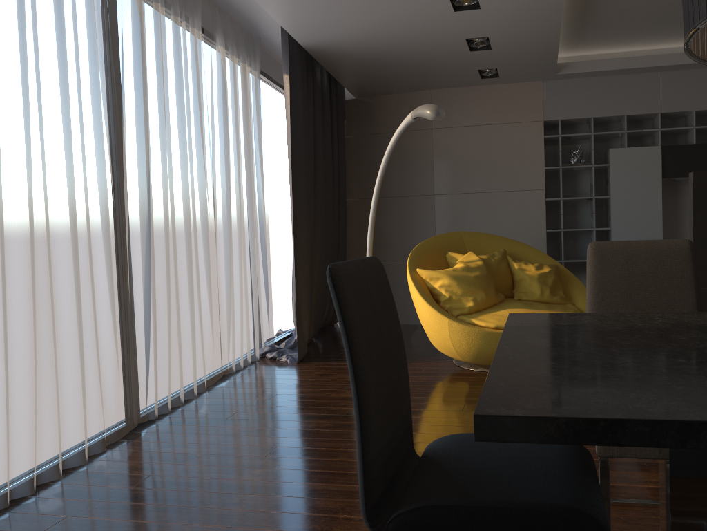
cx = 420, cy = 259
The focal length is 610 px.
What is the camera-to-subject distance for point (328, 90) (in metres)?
5.94

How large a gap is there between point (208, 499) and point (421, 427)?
1150 millimetres

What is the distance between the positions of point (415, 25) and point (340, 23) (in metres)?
0.54

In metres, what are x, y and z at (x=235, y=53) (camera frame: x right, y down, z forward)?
(-1.43, -1.60, 4.72)

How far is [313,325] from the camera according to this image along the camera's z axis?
5722 millimetres

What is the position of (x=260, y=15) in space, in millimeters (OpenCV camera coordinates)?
(-1208, -1846, 4604)

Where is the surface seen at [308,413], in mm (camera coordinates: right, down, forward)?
(-645, 882, 3491)

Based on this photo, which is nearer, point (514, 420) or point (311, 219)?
point (514, 420)

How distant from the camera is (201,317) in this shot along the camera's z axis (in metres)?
3.99

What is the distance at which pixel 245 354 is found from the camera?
476 centimetres

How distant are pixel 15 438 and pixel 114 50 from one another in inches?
76.3

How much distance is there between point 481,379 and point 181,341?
6.40ft

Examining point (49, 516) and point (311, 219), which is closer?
point (49, 516)

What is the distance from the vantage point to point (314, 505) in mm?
2307

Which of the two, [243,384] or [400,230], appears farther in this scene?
[400,230]

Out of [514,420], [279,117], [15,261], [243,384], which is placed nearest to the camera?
[514,420]

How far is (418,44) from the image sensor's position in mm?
4836

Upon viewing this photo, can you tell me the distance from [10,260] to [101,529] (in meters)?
1.12

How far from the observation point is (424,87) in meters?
6.30

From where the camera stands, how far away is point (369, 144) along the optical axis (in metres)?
6.69

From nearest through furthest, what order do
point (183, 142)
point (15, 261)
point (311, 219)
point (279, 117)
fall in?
point (15, 261), point (183, 142), point (311, 219), point (279, 117)

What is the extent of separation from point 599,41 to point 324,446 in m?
4.44

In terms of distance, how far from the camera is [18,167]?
2.45 meters
